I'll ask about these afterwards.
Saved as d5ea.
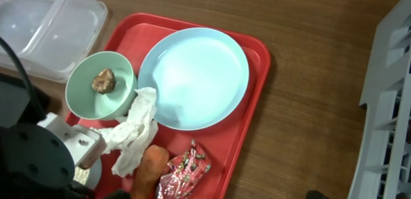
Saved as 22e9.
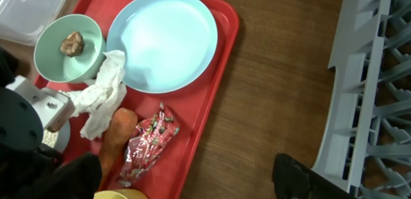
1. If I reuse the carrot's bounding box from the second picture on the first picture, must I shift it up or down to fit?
Down.
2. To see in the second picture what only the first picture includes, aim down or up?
Up.
